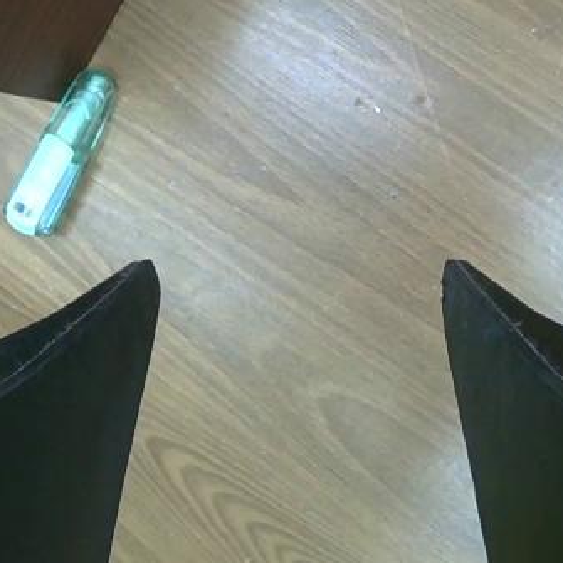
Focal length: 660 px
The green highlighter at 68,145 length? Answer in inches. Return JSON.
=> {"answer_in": 3.4}
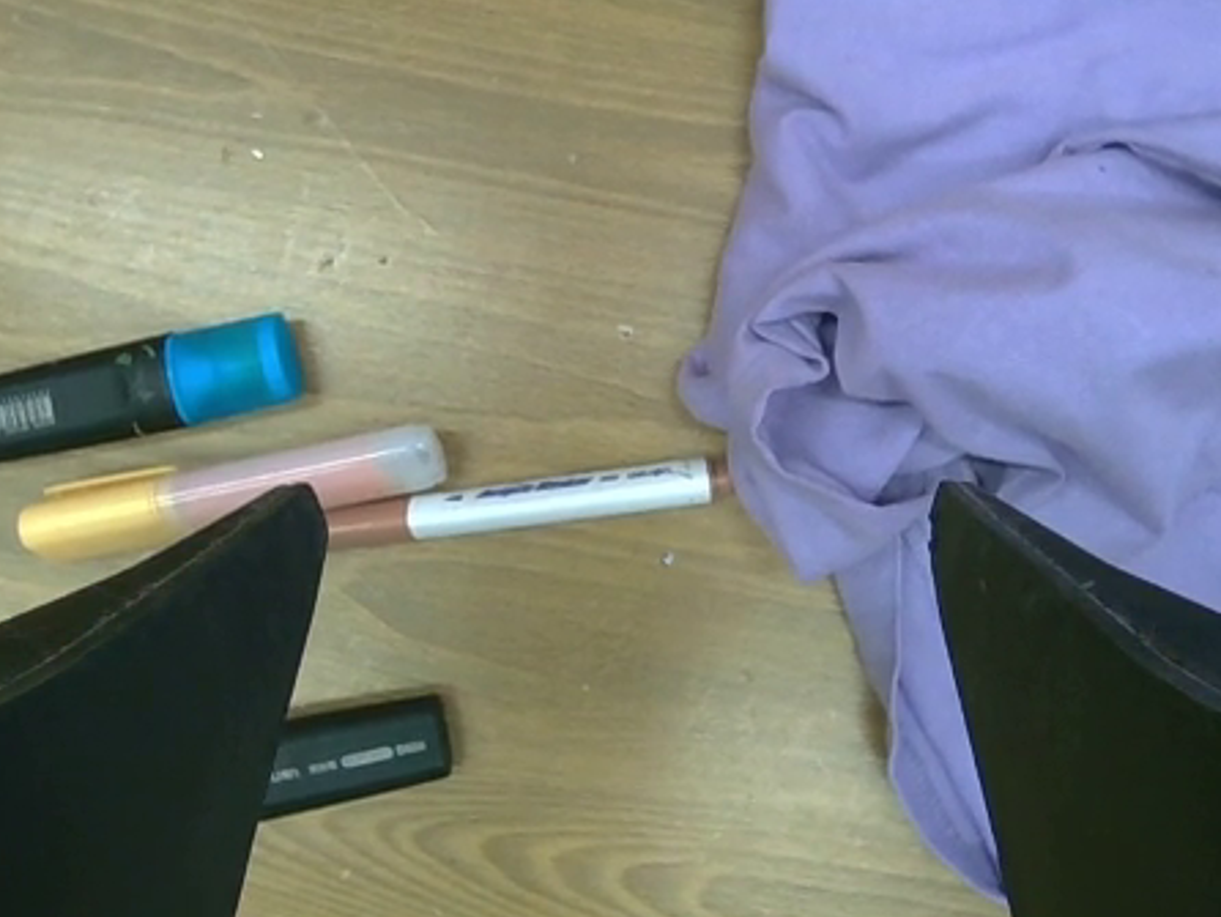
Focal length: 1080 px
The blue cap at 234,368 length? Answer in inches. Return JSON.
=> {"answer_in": 1.4}
